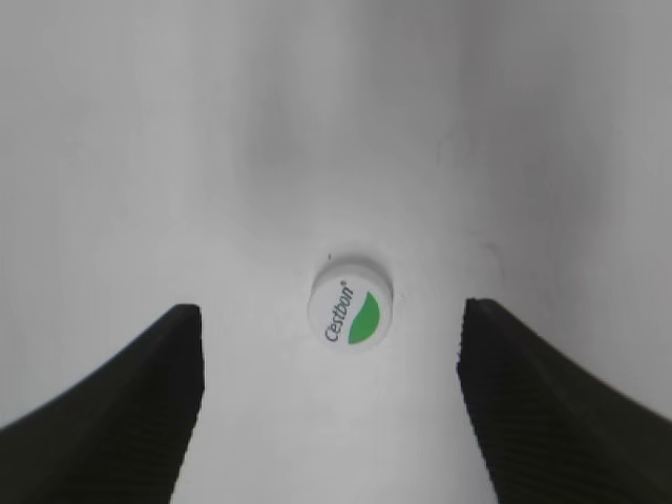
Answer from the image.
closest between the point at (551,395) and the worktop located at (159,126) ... point at (551,395)
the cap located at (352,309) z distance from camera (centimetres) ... 19
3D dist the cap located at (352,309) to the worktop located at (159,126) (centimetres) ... 10
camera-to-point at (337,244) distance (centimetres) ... 19
